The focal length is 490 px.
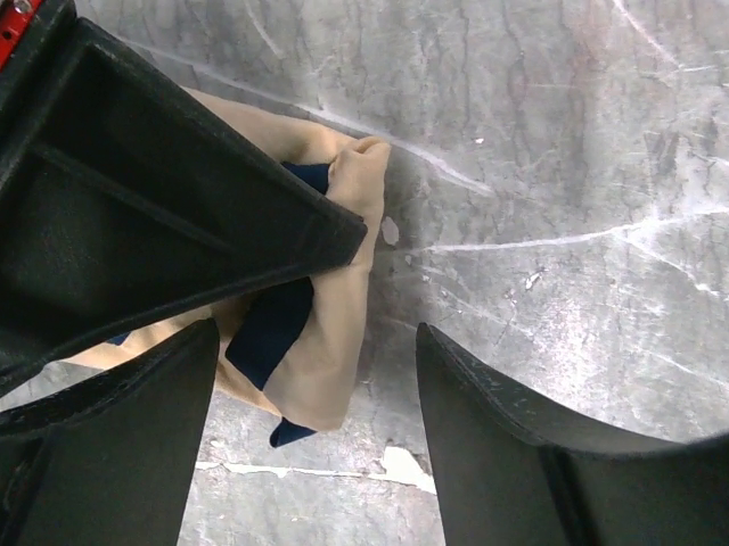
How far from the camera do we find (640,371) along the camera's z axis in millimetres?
158

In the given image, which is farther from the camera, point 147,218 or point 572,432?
point 147,218

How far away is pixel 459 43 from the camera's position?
14.7 cm

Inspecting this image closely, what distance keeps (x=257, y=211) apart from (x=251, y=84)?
0.187 ft

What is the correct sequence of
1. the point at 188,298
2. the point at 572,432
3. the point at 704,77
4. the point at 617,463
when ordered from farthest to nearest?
the point at 704,77
the point at 188,298
the point at 572,432
the point at 617,463

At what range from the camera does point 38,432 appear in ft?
0.20

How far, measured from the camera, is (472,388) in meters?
0.09

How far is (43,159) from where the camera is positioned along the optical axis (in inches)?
3.41

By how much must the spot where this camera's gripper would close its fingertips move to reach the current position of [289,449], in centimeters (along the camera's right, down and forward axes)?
(-1.1, 4.3, 2.1)

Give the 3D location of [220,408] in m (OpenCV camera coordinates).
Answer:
(-0.051, 0.048, 0.169)

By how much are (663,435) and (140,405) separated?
15.7 cm

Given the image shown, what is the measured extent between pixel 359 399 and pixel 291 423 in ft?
0.09

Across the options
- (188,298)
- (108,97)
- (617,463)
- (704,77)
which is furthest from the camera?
(704,77)

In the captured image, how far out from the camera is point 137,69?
9.0 centimetres

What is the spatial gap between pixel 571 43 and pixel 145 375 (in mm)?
143

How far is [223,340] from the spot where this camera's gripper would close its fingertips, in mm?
30

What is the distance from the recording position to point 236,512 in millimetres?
175

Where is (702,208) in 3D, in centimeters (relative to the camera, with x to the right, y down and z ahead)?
(9.9, -1.9, 15.0)

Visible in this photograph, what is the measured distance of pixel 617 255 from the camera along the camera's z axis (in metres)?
0.15

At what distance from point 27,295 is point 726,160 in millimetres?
184

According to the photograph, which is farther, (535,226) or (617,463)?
(535,226)

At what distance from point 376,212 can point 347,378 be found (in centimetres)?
4.9

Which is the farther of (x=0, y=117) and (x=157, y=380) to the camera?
(x=157, y=380)

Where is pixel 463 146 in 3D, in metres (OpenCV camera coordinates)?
(0.030, -0.038, 0.151)

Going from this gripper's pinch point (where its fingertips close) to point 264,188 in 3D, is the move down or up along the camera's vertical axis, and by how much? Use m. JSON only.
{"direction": "up", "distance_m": 0.039}

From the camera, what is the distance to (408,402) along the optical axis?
6.47 inches

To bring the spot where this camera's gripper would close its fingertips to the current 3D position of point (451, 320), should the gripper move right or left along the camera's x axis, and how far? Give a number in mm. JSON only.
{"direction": "right", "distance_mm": 43}
